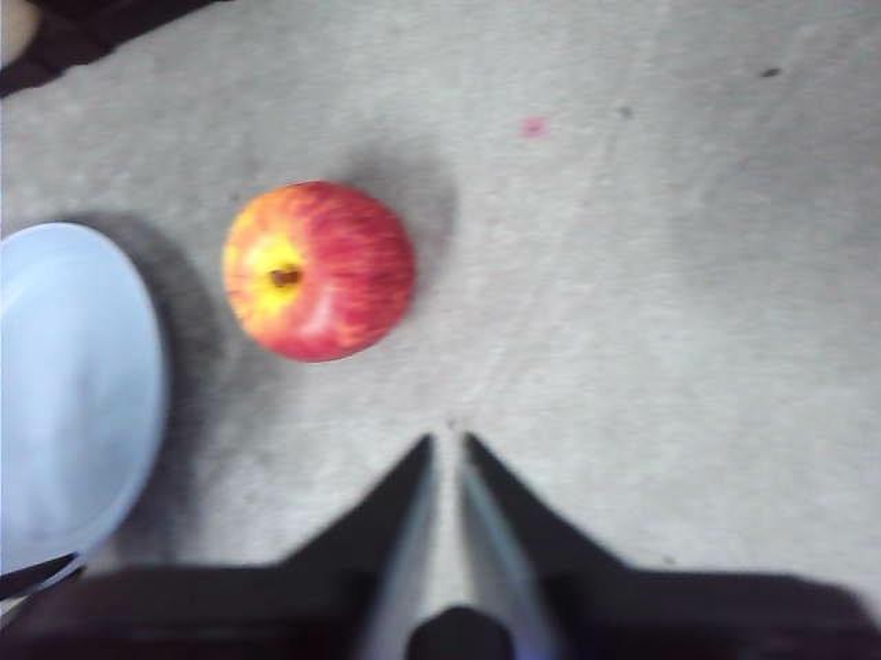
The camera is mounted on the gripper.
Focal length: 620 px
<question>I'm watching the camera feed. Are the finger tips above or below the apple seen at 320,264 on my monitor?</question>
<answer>The finger tips appear below the apple seen at 320,264 in the shot.</answer>
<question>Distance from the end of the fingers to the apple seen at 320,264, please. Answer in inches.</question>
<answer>Looks like 4.7 inches.</answer>
